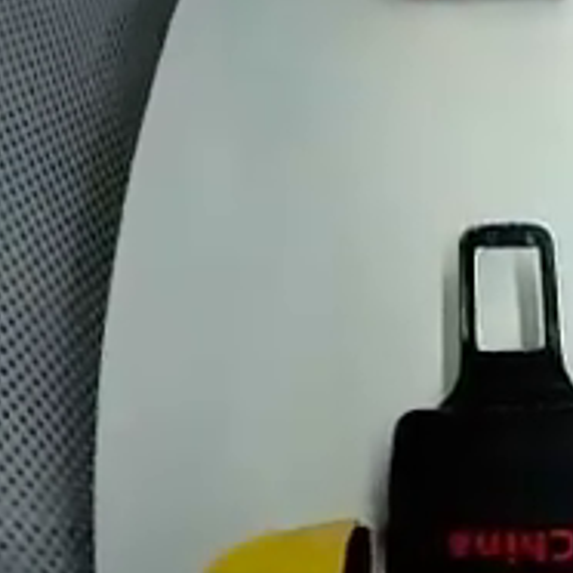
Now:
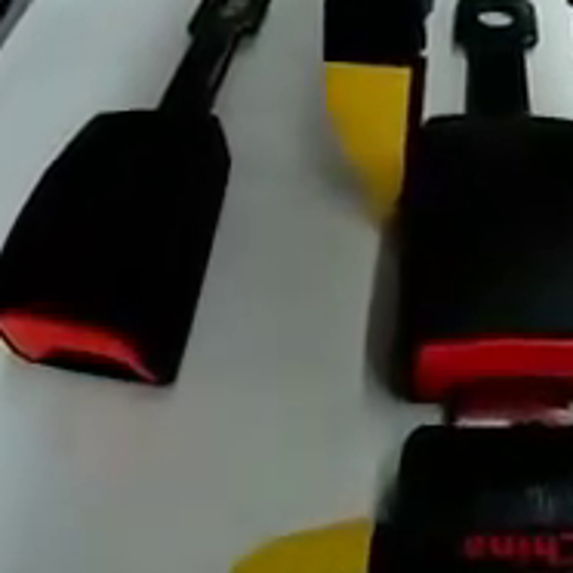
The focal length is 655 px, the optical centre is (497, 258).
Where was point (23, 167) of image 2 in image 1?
out of view
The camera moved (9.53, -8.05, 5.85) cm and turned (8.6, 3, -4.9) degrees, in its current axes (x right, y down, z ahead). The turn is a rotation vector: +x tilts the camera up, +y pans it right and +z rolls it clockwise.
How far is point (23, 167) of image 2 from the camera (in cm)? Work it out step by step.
Same point in image 1: out of view, so can't triangulate
Estimated depth ≈ 18.2 cm
